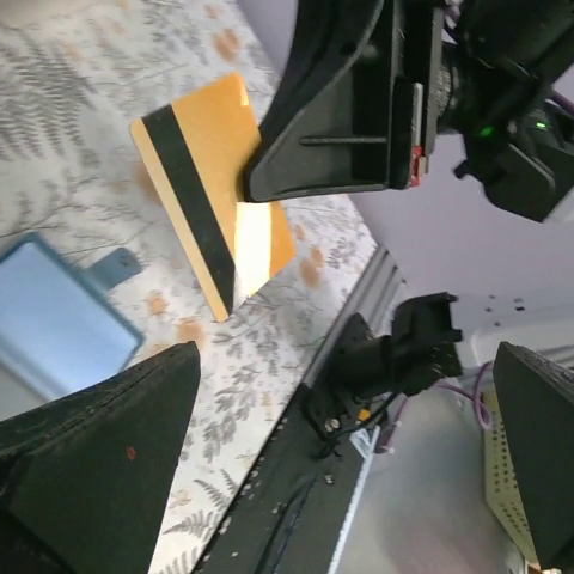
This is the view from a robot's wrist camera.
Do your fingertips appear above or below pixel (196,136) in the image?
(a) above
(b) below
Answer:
b
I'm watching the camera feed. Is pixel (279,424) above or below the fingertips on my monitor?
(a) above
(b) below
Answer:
b
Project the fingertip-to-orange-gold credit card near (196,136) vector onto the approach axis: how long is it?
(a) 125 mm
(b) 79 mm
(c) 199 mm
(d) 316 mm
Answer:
b
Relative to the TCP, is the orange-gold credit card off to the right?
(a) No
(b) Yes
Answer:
a
